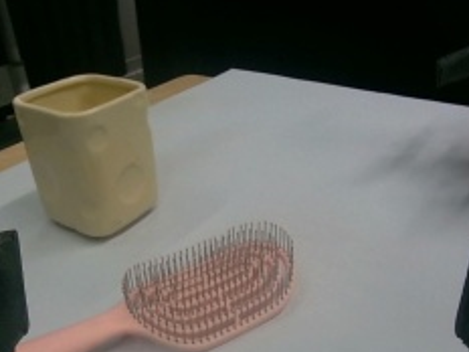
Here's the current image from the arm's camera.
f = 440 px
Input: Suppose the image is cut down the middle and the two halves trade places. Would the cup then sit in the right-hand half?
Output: yes
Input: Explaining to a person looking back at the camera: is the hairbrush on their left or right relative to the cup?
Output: left
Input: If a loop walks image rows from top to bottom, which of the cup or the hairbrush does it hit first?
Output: the cup
